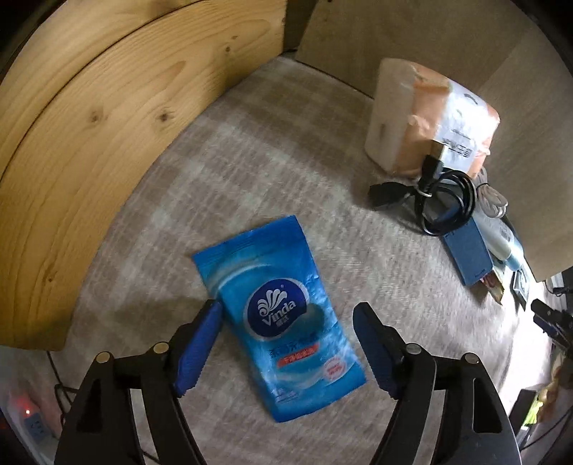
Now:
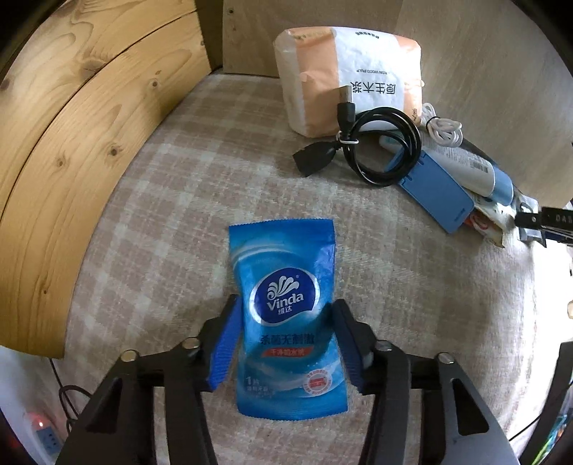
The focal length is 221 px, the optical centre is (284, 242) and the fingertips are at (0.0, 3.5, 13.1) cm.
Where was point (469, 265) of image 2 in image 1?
[473, 314]
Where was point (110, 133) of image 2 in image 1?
[166, 94]
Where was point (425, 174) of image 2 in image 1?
[465, 232]
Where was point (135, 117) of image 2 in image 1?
[198, 82]
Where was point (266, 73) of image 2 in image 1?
[344, 78]
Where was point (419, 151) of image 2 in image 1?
[469, 218]
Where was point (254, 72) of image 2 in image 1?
[330, 72]
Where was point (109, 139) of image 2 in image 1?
[163, 100]
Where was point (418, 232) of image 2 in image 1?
[447, 281]
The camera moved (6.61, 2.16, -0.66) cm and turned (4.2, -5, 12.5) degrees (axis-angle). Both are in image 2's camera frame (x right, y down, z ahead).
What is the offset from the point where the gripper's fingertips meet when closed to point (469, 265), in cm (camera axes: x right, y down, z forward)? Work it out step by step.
In image 1: (473, 314)
Lens distortion: too large to triangulate
Depth ≈ 15.3 cm
Right of the camera ≈ 17.4 cm
Down from the camera ≈ 2.2 cm
From the fingertips = (right, down, depth) - fingertips = (17.4, 2.2, 15.3) - (0.0, 3.5, 13.1) = (17.4, -1.3, 2.2) cm
Between the fingers? no
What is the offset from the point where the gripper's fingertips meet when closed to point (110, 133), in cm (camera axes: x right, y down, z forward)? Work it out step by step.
In image 1: (166, 94)
Lens distortion: too large to triangulate
Depth ≈ 14.6 cm
Right of the camera ≈ -17.1 cm
Down from the camera ≈ -10.7 cm
From the fingertips = (right, down, depth) - fingertips = (-17.1, -10.7, 14.6) - (0.0, 3.5, 13.1) = (-17.1, -14.2, 1.5) cm
Between the fingers? no
